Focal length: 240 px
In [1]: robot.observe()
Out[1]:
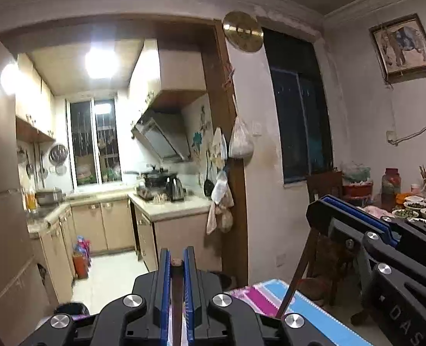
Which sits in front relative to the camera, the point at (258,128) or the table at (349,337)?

table at (349,337)

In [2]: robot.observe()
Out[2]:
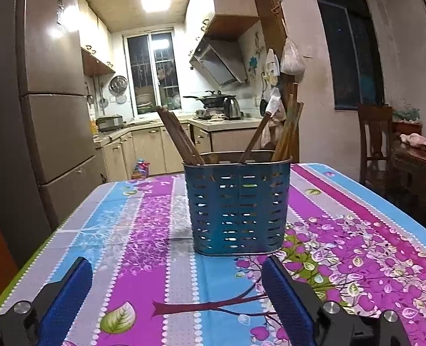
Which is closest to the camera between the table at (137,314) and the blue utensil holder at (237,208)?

table

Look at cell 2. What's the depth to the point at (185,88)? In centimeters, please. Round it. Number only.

350

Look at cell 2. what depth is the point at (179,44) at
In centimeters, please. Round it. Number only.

331

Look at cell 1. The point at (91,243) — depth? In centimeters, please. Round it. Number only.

268

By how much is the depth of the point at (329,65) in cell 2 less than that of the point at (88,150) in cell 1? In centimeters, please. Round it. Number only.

162

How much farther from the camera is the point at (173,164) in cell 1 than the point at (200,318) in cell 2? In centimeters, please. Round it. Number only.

253

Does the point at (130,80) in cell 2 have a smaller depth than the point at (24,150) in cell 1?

no

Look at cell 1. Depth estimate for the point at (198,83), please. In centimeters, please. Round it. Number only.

174

